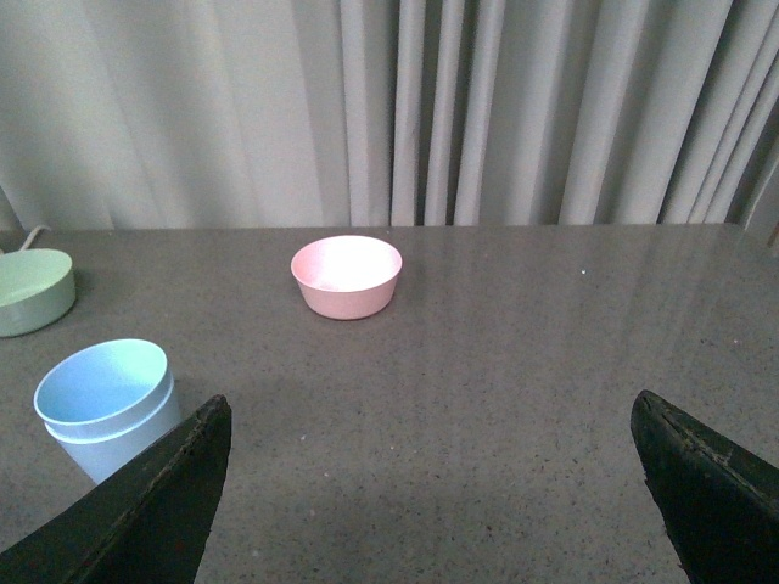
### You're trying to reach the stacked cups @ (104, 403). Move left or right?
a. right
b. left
b. left

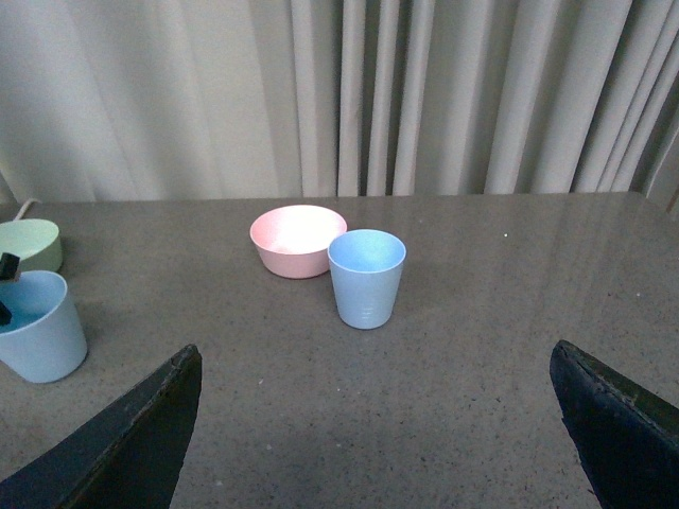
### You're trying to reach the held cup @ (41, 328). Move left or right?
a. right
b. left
b. left

